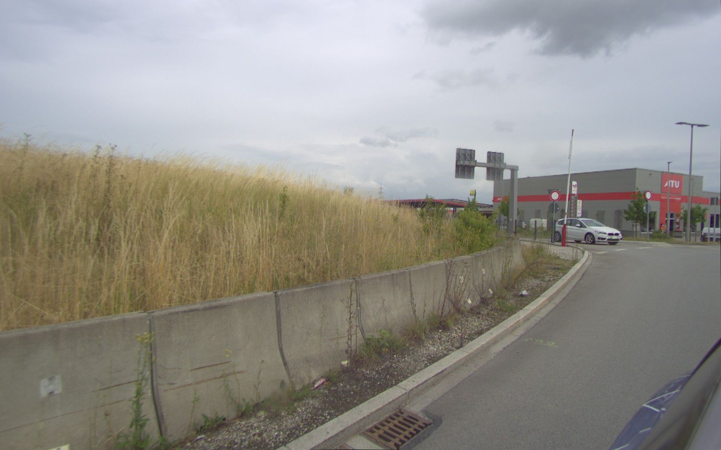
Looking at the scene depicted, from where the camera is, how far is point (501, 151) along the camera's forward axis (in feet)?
133

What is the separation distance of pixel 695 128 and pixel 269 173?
99.9 ft

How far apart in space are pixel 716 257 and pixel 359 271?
14628 millimetres

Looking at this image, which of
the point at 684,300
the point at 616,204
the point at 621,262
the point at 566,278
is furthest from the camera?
the point at 616,204

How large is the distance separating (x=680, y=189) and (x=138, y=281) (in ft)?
228

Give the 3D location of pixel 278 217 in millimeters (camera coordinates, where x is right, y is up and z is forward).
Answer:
(-1666, 75, 8094)

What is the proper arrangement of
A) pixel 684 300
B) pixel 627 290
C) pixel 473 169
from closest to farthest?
pixel 684 300 → pixel 627 290 → pixel 473 169

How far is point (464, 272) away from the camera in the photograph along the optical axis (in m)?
5.92

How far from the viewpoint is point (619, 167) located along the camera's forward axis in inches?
2025

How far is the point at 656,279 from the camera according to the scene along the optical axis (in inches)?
330

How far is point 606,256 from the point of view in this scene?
13290 millimetres

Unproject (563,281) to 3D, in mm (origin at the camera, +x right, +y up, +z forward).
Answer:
(4376, -1234, 7868)

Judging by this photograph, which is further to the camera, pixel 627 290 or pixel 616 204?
pixel 616 204

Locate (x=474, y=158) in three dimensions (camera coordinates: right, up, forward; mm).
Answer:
(12356, 6255, 38930)

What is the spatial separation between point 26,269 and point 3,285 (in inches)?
16.0

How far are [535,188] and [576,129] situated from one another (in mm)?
48559

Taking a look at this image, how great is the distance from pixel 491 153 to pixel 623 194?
25.0m

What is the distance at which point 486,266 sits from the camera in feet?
22.1

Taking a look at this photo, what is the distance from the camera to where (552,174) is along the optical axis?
6089 centimetres

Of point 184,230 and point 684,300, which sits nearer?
point 184,230

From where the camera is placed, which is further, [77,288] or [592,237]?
[592,237]

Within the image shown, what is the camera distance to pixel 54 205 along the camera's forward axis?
15.8 feet

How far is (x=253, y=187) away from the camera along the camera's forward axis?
9.22 meters
